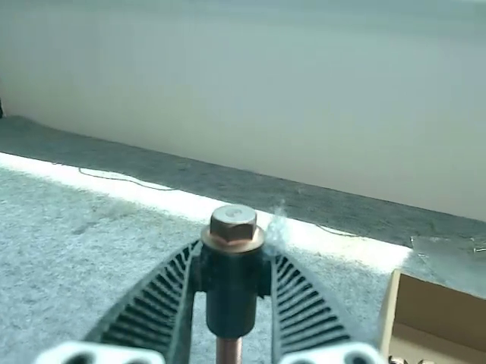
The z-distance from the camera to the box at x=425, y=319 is 26.7 centimetres.
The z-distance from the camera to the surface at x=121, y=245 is 34.7 centimetres.
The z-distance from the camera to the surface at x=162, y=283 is 9.9 centimetres.
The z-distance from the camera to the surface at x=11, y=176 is 46.7 centimetres.
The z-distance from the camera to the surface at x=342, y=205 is 44.8 centimetres.
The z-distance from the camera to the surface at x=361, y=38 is 40.1 centimetres.
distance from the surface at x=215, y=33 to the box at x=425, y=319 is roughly 40.8 centimetres
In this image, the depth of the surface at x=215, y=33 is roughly 46.2 centimetres.
